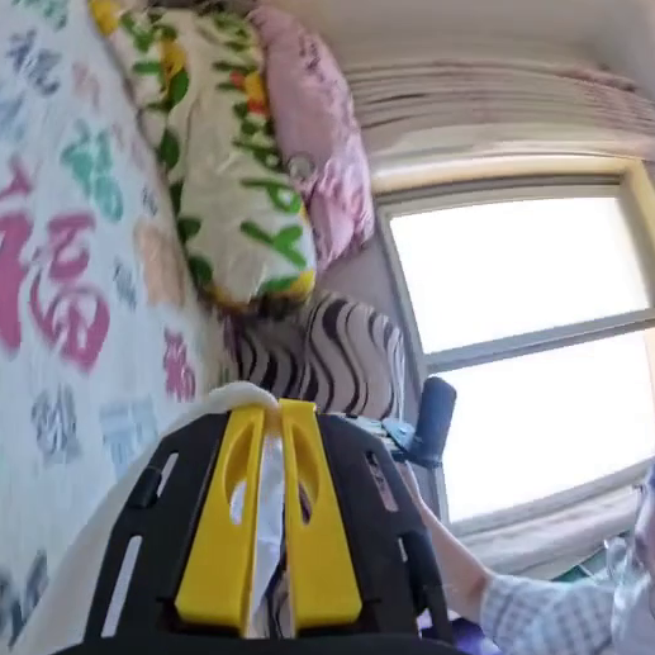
Prompt: In the actual world, point (77, 470) is how far from point (213, 218), in metres?
Response: About 0.61 metres

Prompt: Quick check: how far is point (544, 497) from point (498, 456), in metres?
Response: About 0.30 metres

Prompt: Let me know whether point (560, 421) is farther from the camera than 3 metres.
Response: No

Prompt: Compare point (498, 456) with point (398, 219): which one is closer to the camera?
Response: Point (498, 456)

Prompt: How far does the camera sit from point (77, 470), in metres?
Response: About 0.27 metres

Prompt: Please compute the straight-line distance between point (423, 110) and point (398, 219). I need it in metres.
Response: About 0.52 metres

